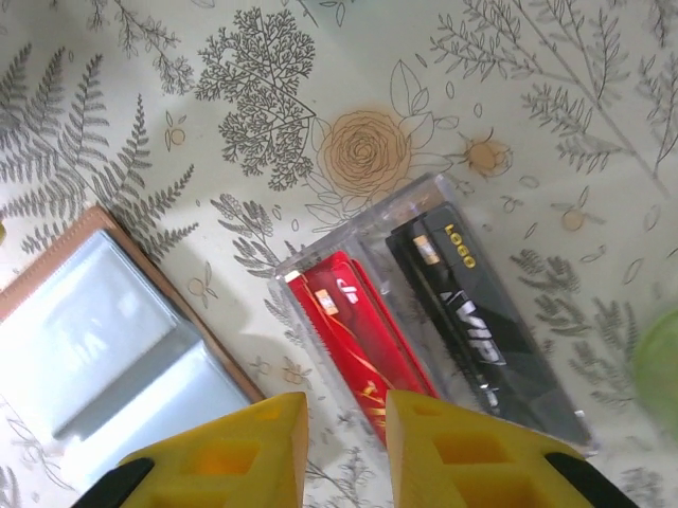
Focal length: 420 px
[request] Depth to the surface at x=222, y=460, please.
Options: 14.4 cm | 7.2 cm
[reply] 7.2 cm
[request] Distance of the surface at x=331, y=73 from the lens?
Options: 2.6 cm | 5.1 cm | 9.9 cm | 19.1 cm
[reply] 19.1 cm
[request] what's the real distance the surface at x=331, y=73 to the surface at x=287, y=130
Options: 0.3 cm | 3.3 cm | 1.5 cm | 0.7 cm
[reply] 3.3 cm
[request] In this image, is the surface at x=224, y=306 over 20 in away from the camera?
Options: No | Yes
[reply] No
